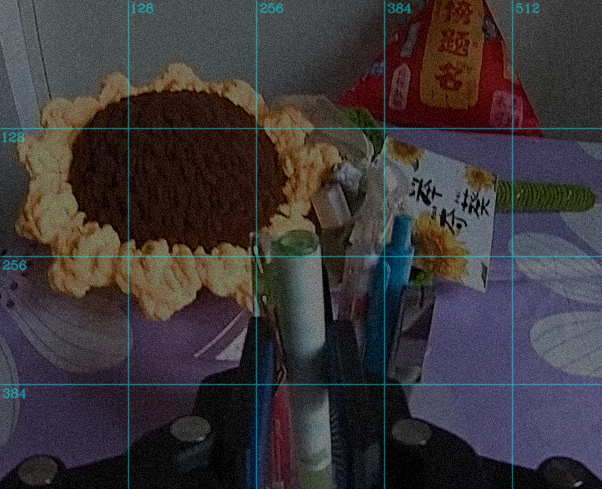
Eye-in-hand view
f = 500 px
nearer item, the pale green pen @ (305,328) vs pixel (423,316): The pale green pen @ (305,328).
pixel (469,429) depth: 246 mm.
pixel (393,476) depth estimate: 77 mm.
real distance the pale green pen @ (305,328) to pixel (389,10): 543 mm.
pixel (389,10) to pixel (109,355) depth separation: 288 mm.
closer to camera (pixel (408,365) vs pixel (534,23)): Pixel (408,365).
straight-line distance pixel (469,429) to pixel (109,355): 202 mm.
